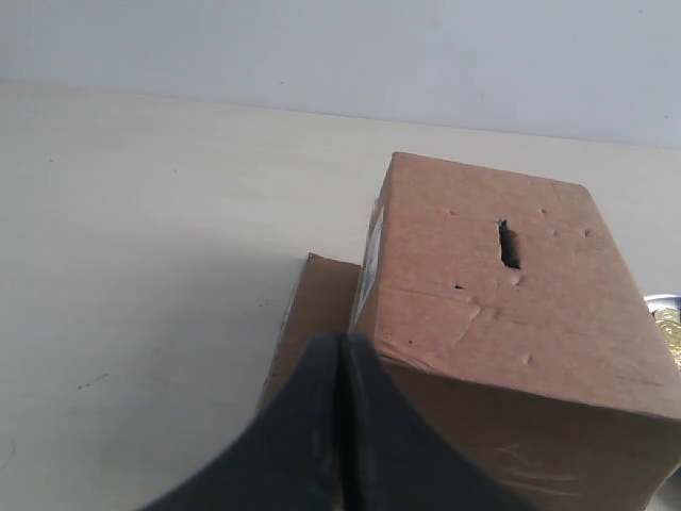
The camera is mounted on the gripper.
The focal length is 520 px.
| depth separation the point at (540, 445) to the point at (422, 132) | 44 centimetres. |
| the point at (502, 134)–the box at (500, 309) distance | 49 centimetres. |
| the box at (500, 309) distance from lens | 25 centimetres. |
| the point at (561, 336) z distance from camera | 24 centimetres. |
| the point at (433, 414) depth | 22 centimetres. |
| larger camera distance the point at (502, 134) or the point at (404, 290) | The point at (502, 134). |
